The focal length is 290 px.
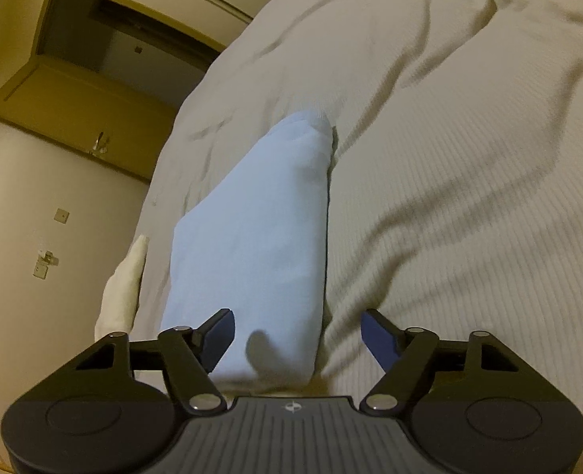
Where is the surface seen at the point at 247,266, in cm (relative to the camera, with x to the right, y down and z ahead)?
(-3.0, 2.1, 20.4)

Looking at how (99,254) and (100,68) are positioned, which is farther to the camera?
(100,68)

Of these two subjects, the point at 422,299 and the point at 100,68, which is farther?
the point at 100,68

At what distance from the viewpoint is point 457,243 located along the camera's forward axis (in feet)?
0.389

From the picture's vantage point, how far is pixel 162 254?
584 mm

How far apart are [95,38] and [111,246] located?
8.477 ft

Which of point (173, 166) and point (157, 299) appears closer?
point (157, 299)

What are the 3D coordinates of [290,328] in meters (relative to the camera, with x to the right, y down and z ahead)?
(-0.001, 0.050, 0.159)

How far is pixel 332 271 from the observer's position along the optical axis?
0.175 meters

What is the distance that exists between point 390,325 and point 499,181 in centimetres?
8.4

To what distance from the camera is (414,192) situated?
151 mm

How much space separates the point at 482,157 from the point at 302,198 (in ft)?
0.405

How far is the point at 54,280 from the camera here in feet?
4.351

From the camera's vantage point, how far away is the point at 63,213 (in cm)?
148.2

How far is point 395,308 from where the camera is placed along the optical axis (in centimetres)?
13.4

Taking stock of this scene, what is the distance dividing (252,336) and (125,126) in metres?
2.310

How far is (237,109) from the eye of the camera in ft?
1.707

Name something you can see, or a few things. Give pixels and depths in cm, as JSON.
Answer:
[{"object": "wooden door", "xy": [77, 97], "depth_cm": 165.0}, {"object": "white cloth roll", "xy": [122, 292], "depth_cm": 67.4}]
